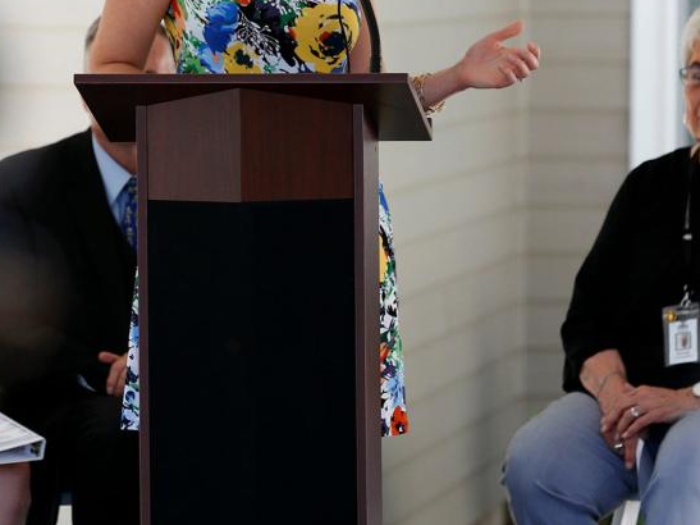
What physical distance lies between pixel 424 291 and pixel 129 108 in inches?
295

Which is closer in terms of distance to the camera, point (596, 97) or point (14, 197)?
point (14, 197)

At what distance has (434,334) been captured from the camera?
43.4 feet

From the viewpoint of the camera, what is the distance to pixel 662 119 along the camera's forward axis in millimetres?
14458

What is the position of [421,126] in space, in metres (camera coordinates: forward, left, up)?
(5.47, -0.10, 0.18)

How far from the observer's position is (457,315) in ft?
45.0

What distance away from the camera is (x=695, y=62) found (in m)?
9.02

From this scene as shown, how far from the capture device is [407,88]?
197 inches

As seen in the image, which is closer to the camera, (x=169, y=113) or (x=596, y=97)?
(x=169, y=113)

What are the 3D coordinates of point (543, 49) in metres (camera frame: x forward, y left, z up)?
(14.50, -0.69, 0.76)

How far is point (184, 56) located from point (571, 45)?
7937 mm

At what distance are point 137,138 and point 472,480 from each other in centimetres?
894

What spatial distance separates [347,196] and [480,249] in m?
8.78

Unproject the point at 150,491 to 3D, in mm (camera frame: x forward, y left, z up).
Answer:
(5487, 272, -311)

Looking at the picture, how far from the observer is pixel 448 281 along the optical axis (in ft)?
44.2

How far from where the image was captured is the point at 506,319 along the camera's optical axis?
48.6 ft

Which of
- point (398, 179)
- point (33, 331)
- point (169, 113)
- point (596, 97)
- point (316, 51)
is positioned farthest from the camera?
point (596, 97)

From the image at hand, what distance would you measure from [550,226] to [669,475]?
6805 millimetres

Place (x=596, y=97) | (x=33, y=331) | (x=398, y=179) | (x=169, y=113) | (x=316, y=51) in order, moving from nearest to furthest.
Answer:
1. (x=169, y=113)
2. (x=316, y=51)
3. (x=33, y=331)
4. (x=398, y=179)
5. (x=596, y=97)

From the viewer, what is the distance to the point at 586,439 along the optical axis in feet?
28.2

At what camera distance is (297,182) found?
534 centimetres

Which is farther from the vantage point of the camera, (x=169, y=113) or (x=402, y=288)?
(x=402, y=288)

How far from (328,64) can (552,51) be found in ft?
26.5
